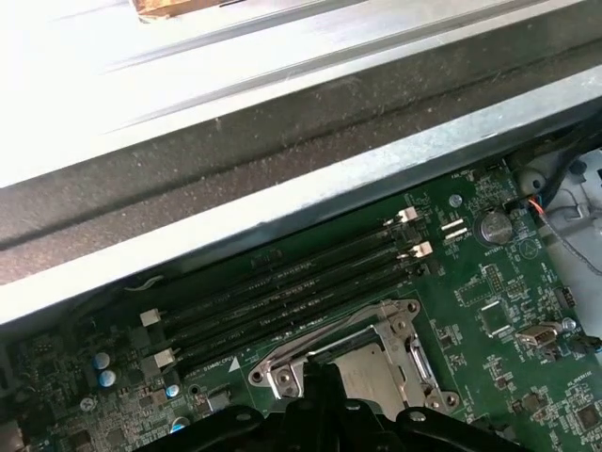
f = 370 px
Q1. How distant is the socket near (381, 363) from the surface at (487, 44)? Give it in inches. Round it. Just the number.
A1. 7

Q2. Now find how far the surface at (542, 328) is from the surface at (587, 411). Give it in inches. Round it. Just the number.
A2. 2

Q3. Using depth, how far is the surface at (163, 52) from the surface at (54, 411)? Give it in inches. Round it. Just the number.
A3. 8

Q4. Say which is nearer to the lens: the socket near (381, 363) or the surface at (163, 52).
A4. socket near (381, 363)

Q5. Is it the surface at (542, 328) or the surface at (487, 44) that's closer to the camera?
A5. surface at (487, 44)

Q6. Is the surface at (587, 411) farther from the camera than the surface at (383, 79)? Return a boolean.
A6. true

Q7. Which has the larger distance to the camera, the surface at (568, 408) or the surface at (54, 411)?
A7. surface at (568, 408)

